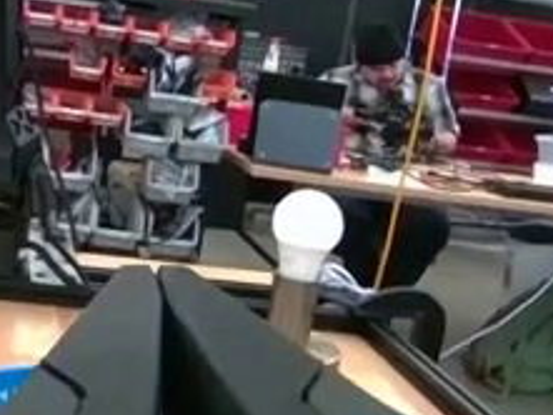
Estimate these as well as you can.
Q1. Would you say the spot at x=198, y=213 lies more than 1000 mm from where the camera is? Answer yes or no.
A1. Yes

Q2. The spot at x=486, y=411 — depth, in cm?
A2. 69.1 cm

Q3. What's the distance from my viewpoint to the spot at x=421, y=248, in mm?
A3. 2708 mm

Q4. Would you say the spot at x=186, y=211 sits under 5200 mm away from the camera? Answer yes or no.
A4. Yes

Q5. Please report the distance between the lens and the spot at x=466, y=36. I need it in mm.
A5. 3944 mm

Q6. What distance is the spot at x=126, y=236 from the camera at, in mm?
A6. 2240 mm

